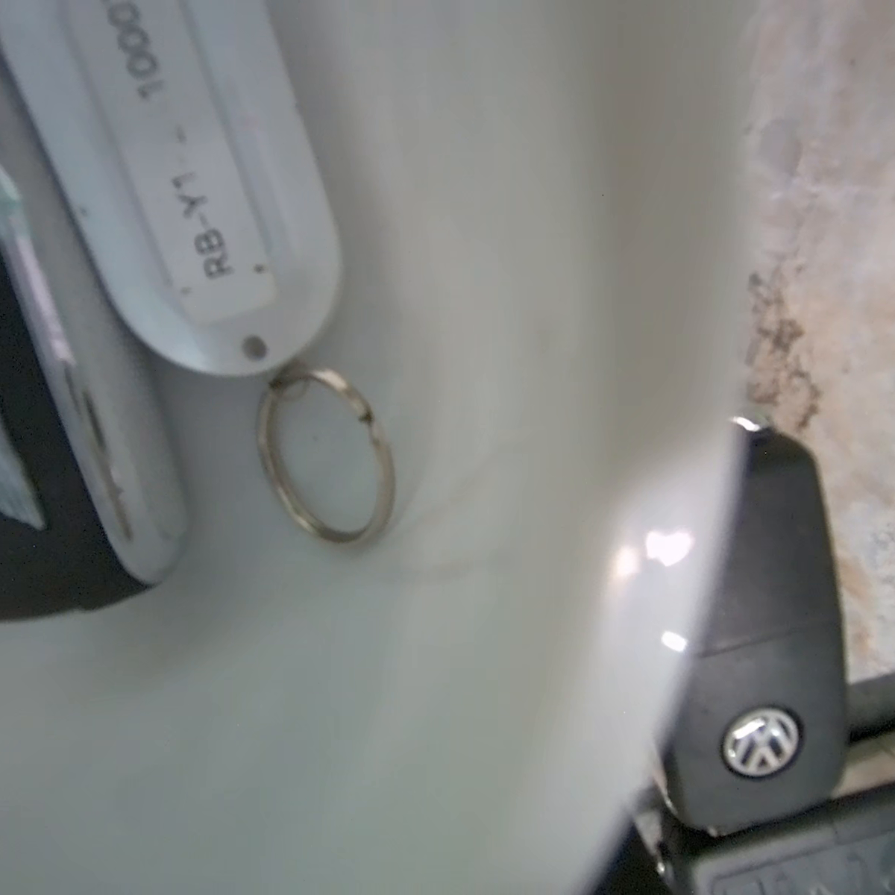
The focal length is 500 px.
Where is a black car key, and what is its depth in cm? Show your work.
Position in the image: (755, 750)
Endpoints: (735, 828), (820, 492)
Apparent span = √((820 - 735)² + (828 - 492)²) = 347 px
True span ≈ 5.9 cm
Distance from the camera = focal length · true span / apparent span = 500 · 5.9 / 347 = 8.5 cm
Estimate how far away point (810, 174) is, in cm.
8.0
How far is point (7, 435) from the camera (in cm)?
6.6
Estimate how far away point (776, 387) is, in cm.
8.8
